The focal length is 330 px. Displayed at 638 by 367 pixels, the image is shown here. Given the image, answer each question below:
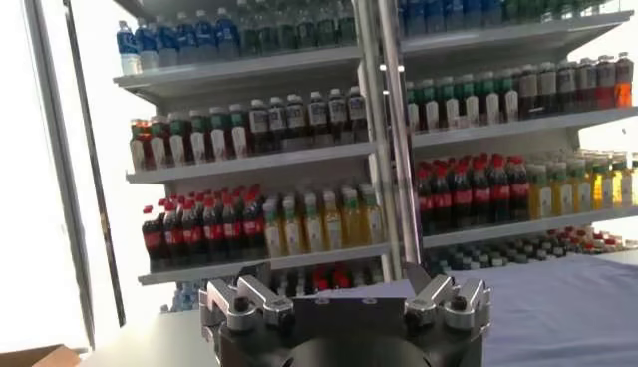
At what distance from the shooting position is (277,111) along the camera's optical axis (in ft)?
3.796

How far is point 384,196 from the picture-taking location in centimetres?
115.7

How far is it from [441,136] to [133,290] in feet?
5.798

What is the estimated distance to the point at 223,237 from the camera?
1158 mm

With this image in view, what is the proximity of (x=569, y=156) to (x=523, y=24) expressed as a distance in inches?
21.35

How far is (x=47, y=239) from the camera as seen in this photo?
182.7cm

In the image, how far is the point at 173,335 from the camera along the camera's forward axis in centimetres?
53.9

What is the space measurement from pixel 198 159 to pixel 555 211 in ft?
4.246

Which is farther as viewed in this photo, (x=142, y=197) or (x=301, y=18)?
(x=142, y=197)

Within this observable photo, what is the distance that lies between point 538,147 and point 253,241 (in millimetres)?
1363

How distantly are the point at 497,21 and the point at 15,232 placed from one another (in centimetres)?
258.3

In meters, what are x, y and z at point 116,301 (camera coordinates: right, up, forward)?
(-0.662, -0.367, 1.064)

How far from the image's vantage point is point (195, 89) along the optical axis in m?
1.351

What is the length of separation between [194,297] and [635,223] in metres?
1.987

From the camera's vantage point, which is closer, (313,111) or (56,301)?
(313,111)

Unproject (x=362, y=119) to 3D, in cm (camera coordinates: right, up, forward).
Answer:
(15.6, 25.0, 118.1)

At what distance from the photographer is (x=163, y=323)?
1.914 feet

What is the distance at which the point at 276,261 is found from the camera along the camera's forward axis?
113.6 centimetres

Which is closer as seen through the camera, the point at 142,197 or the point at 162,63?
the point at 162,63

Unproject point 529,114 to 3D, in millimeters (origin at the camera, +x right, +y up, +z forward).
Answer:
(772, 273, 1194)

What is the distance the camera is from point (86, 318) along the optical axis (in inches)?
71.86
